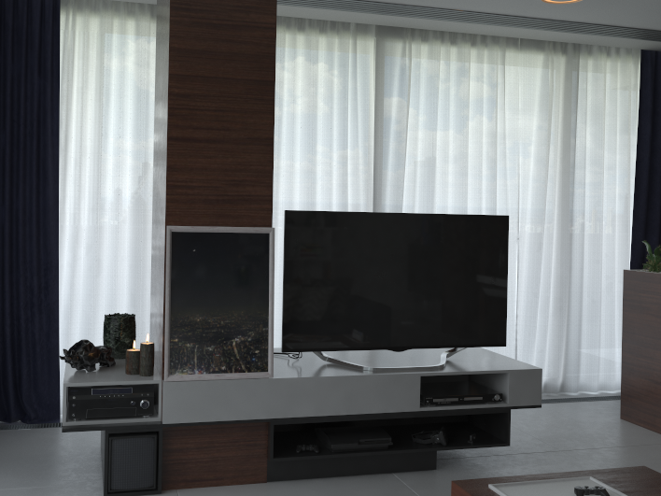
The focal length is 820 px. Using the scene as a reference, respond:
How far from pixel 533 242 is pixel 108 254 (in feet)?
9.72

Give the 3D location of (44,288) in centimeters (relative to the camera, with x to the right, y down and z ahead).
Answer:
(-172, 24, 499)

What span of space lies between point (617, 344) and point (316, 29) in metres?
3.23

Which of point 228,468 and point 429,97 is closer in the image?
point 228,468

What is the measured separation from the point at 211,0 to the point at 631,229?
12.6 feet

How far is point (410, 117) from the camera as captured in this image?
5.67 meters

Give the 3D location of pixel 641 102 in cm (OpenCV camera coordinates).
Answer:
(233, -109, 612)

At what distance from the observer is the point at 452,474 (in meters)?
4.12

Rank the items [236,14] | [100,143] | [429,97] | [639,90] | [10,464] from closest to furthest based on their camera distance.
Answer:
[236,14] < [10,464] < [100,143] < [429,97] < [639,90]

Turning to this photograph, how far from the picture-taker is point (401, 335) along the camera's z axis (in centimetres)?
427

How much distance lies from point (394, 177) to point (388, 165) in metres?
0.09

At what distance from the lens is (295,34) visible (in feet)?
17.7

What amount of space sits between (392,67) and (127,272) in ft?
7.32

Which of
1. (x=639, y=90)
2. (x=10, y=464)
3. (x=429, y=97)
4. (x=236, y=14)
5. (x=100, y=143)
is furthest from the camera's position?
(x=639, y=90)

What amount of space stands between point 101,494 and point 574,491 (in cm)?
209

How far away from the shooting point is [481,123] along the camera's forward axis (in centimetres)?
578

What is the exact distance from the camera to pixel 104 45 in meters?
5.05

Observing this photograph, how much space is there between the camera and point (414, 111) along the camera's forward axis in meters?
5.65

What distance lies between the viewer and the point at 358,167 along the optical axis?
5560mm

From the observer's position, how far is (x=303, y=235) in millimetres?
4095

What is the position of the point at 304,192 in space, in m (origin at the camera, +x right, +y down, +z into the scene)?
(-0.17, -0.37, 5.49)

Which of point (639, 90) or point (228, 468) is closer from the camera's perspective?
point (228, 468)

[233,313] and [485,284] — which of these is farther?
[485,284]
